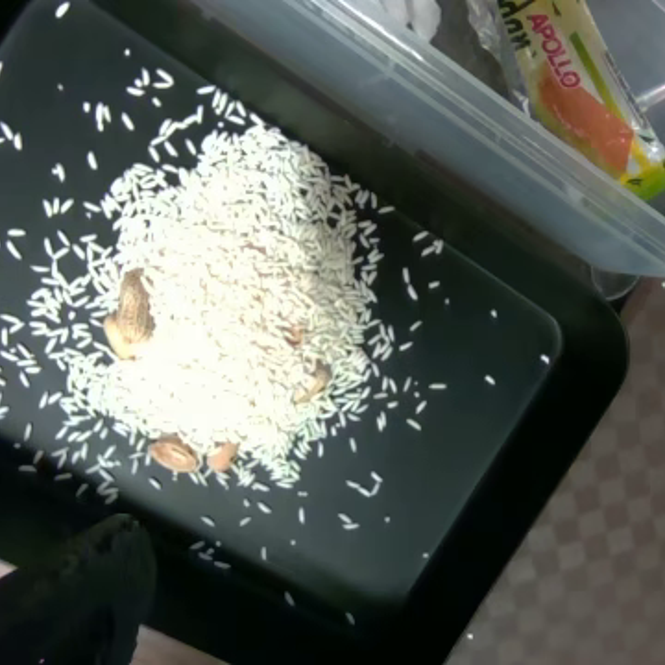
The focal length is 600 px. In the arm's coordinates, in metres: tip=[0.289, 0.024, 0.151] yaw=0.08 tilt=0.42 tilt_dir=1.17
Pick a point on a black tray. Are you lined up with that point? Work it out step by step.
Black tray: at (403, 571)
Where the gripper would land: (337, 382)
Error right in the image ~ 0.029 m
Error up in the image ~ -0.087 m
Image right, in the arm's axes = (cos(yaw), sin(yaw)) = (cos(0.08), sin(0.08)) = (0.997, 0.080)
Image up, in the arm's axes = (-sin(yaw), cos(yaw)) = (-0.080, 0.997)
Move = error right * image right + error up * image up = 0.029 * (0.997, 0.080) + (-0.087) * (-0.080, 0.997) = (0.036, -0.084) m
Goal = tip + move = (0.289, 0.024) + (0.036, -0.084) = (0.325, -0.060) m
Length of the move = sqrt(0.036**2 + (-0.084)**2) = 0.091 m
Lined up (within 0.02 m)? 0.091 >= 0.02, so no
